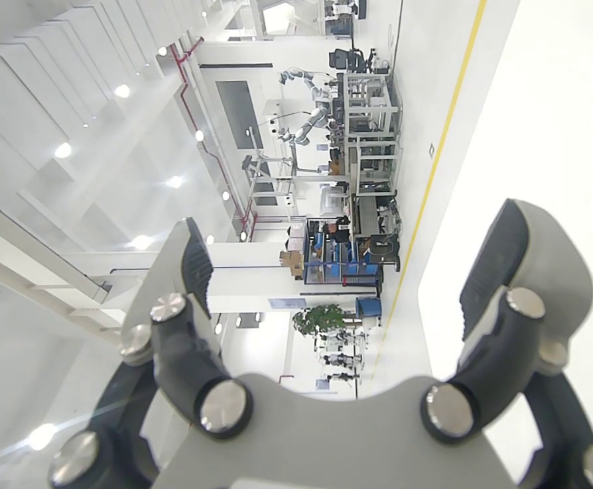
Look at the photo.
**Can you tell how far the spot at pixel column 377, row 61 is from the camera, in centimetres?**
About 494.9 cm from the camera.

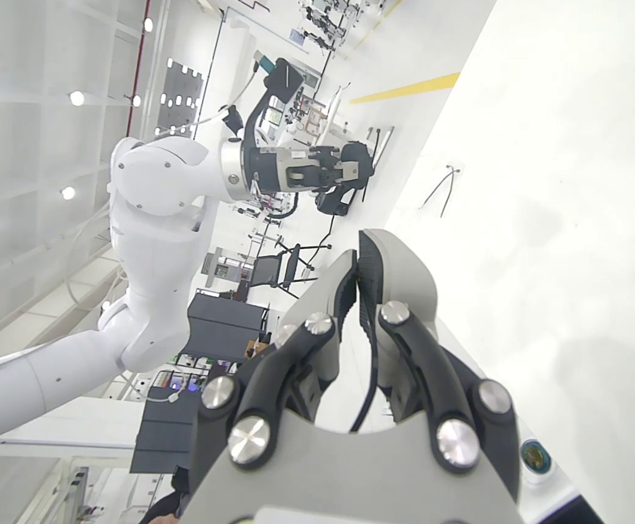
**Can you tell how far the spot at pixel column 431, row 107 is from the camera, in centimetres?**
About 191.2 cm from the camera.

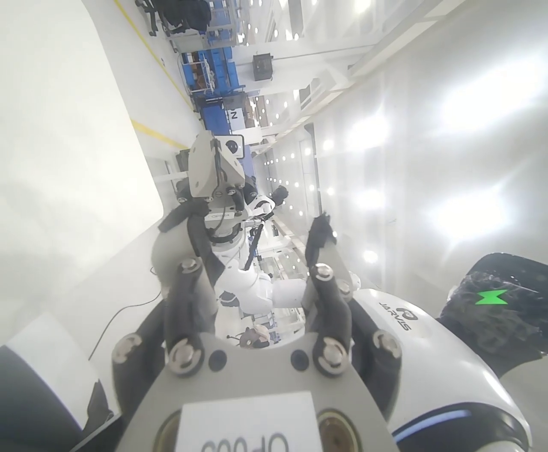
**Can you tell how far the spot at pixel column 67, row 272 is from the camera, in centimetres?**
About 29.5 cm from the camera.

